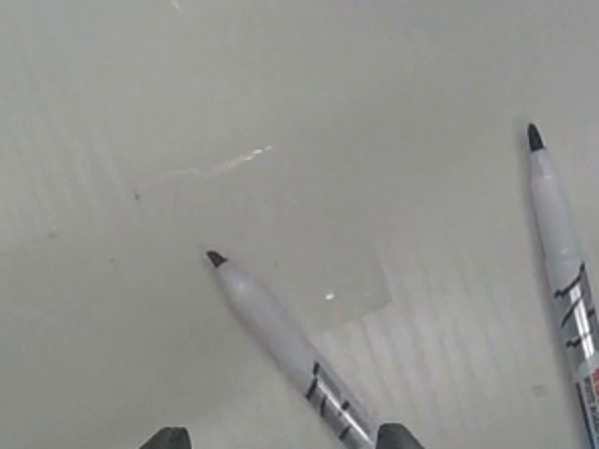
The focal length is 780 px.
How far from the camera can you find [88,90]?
18.1cm

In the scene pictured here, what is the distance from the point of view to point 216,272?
0.190m

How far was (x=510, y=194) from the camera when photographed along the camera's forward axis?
0.669ft

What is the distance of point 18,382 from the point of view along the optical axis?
18.3 centimetres

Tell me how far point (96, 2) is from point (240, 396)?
0.098m

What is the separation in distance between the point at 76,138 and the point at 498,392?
127 millimetres

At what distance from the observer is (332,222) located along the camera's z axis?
19.5cm

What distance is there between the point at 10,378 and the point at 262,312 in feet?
0.202

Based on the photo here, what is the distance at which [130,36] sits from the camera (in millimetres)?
182

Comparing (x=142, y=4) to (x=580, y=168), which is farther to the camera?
(x=580, y=168)

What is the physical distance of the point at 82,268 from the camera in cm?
18.4

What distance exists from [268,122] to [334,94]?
0.058 ft

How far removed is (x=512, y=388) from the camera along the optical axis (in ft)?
0.688

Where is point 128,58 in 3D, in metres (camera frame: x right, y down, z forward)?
(-0.039, -0.037, 0.182)

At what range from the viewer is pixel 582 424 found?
0.215 metres

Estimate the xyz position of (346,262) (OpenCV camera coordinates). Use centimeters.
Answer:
(1.2, 1.0, 19.7)

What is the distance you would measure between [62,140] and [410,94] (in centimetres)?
8.4

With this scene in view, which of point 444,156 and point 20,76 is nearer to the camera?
point 20,76

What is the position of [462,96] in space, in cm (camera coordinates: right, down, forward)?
(4.1, -3.2, 19.9)

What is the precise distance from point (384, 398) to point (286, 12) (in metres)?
0.099
